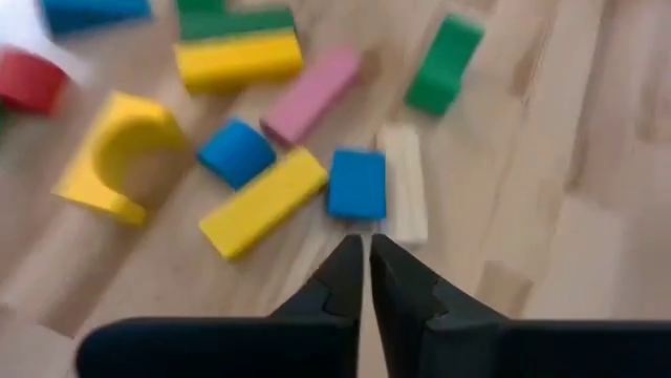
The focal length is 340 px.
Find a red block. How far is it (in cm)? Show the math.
Pixel: (34, 79)
Endpoints: (21, 110), (38, 56)
Size in pixels = sqrt((38 - 21)**2 + (110 - 56)**2) = 57 px
True size ~ 3.2 cm
Distance from the camera = focal length * true size / size in pixels = 340 * 3.2 / 57 = 19.1 cm
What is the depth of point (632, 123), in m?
0.254
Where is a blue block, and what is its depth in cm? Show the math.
Pixel: (236, 153)
Endpoints: (215, 133), (256, 174)
Size in pixels = sqrt((256 - 215)**2 + (174 - 133)**2) = 58 px
True size ~ 3.1 cm
Distance from the camera = focal length * true size / size in pixels = 340 * 3.1 / 58 = 18.2 cm
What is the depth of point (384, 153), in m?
0.207
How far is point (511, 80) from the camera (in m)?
0.251
